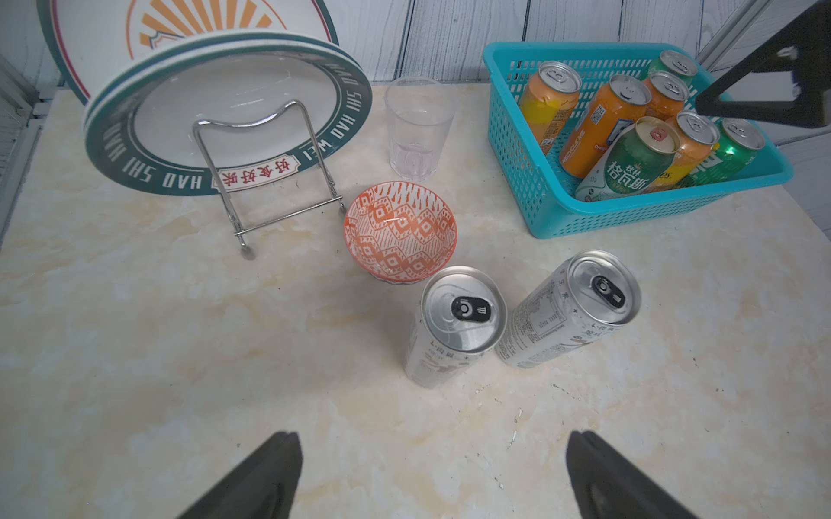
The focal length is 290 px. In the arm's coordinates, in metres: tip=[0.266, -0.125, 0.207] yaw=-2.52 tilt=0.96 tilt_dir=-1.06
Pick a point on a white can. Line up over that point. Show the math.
White can: at (584, 303)
Going straight down, the gripper lands at: (391, 439)
Gap right in the picture ≈ 0.113 m
Gap up in the picture ≈ 0.073 m
Picture right, in the arm's axes = (cos(yaw), sin(yaw)) = (cos(-2.52), sin(-2.52)) = (-0.813, -0.582)
Picture up, in the arm's axes = (-sin(yaw), cos(yaw)) = (0.582, -0.813)
Move = gap right × picture right + gap up × picture up = 0.113 × (-0.813, -0.582) + 0.073 × (0.582, -0.813) = (-0.049, -0.125) m
New position = tip + move = (0.266, -0.125) + (-0.049, -0.125) = (0.217, -0.250) m
Length of the move = √((-0.049)² + (-0.125)²) = 0.134 m
Lined up already (within 0.02 m)? 0.134 ≥ 0.02, so no
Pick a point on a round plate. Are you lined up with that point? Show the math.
Round plate: at (99, 35)
Going straight down, the gripper lands at: (391, 439)
Gap right in the picture ≈ -0.219 m
Gap up in the picture ≈ 0.227 m
Picture right, in the arm's axes = (cos(yaw), sin(yaw)) = (cos(-2.52), sin(-2.52)) = (-0.813, -0.582)
Picture up, in the arm's axes = (-sin(yaw), cos(yaw)) = (0.582, -0.813)
Move = gap right × picture right + gap up × picture up = -0.219 × (-0.813, -0.582) + 0.227 × (0.582, -0.813) = (0.310, -0.057) m
New position = tip + move = (0.266, -0.125) + (0.310, -0.057) = (0.576, -0.182) m
Length of the move = √(0.310² + (-0.057)²) = 0.315 m
Lined up (within 0.02 m)? 0.315 ≥ 0.02, so no
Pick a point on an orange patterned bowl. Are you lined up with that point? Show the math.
Orange patterned bowl: at (399, 225)
Going straight down, the gripper lands at: (391, 439)
Gap right in the picture ≈ -0.002 m
Gap up in the picture ≈ 0.208 m
Picture right, in the arm's axes = (cos(yaw), sin(yaw)) = (cos(-2.52), sin(-2.52)) = (-0.813, -0.582)
Picture up, in the arm's axes = (-sin(yaw), cos(yaw)) = (0.582, -0.813)
Move = gap right × picture right + gap up × picture up = -0.002 × (-0.813, -0.582) + 0.208 × (0.582, -0.813) = (0.123, -0.168) m
New position = tip + move = (0.266, -0.125) + (0.123, -0.168) = (0.389, -0.293) m
Length of the move = √(0.123² + (-0.168)²) = 0.208 m
Lined up (within 0.02 m)? 0.208 ≥ 0.02, so no
